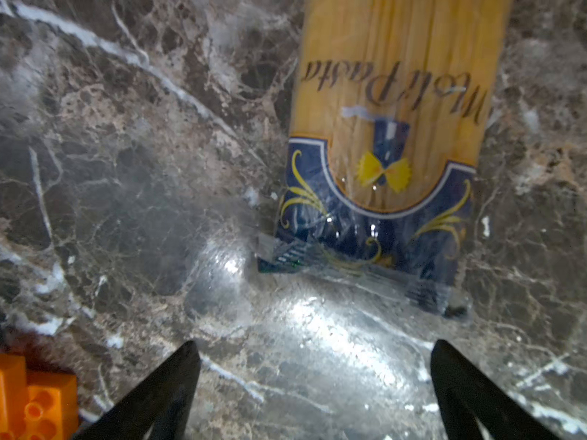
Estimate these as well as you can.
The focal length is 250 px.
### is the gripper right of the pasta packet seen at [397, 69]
no

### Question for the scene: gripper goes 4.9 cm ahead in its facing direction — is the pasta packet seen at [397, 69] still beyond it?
no

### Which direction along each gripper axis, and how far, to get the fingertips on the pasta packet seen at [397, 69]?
right by 2.7 cm, up by 9.1 cm, forward by 3.0 cm

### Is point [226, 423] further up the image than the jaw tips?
no

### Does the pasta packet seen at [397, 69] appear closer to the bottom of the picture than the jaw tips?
no

